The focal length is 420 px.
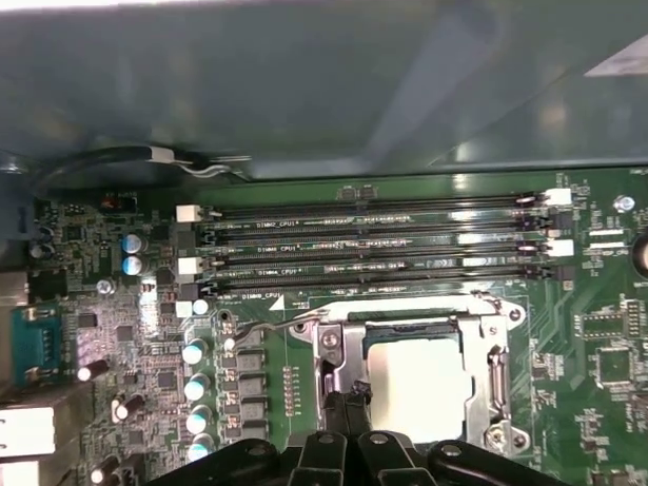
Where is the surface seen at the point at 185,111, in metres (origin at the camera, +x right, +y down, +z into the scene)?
(-0.033, -0.031, 0.098)

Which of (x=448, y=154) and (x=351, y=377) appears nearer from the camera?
(x=448, y=154)

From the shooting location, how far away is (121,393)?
0.179 m

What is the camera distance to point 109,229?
0.589ft

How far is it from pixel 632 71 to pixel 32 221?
6.89 inches

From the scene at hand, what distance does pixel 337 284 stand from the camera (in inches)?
7.17

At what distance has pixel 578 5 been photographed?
59mm

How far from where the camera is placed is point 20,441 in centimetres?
14.8

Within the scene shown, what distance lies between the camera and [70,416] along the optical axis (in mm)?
162

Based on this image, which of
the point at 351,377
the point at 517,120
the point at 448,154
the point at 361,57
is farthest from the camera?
the point at 351,377

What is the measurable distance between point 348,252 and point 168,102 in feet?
0.349

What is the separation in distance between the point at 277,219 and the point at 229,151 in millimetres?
47

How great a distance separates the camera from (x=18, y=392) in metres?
0.162

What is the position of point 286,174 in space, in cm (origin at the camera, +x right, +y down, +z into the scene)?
(-1.6, -2.9, 17.9)

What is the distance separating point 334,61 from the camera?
0.075 metres

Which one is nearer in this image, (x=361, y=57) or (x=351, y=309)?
(x=361, y=57)

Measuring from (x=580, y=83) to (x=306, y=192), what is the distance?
113 millimetres

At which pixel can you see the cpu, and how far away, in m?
(417, 385), 0.176 m
